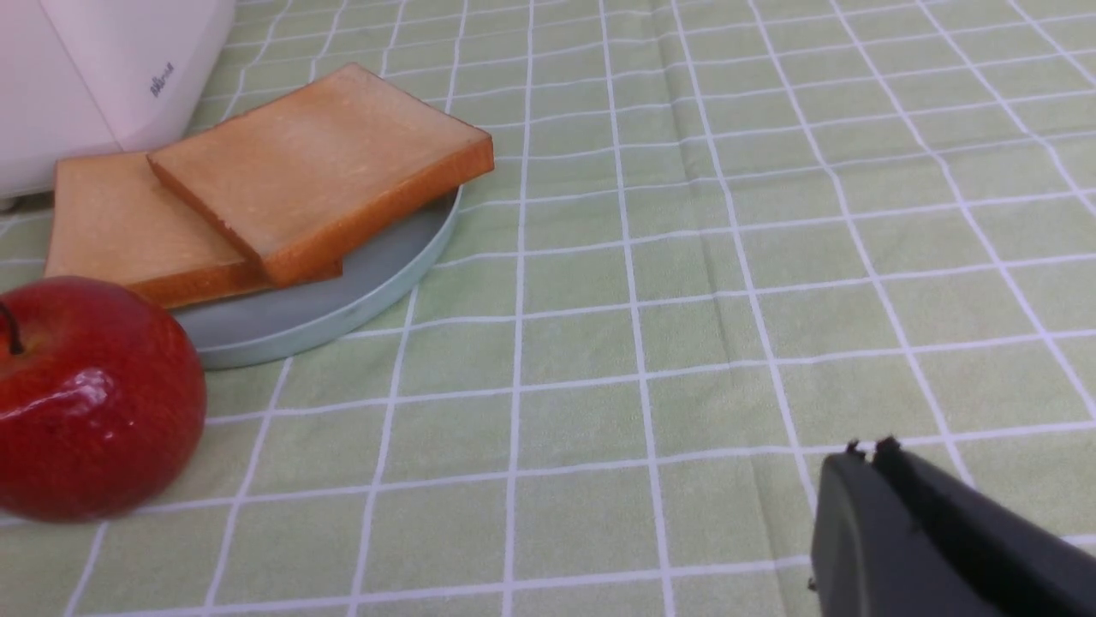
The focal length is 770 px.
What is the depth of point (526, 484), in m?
0.262
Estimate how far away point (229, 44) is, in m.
0.570
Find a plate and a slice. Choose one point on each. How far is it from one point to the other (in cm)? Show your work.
Plate: pixel (253, 328), depth ≈ 33.6 cm
Slice: pixel (325, 164), depth ≈ 35.2 cm
Offset in the image plane ≈ 7.9 cm
Depth offset = 35.2 - 33.6 = 1.6 cm
Distance = sqrt(offset in the image plane^2 + depth offset^2) = sqrt(7.9^2 + 1.6^2) = 8.1 cm
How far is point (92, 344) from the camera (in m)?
0.244
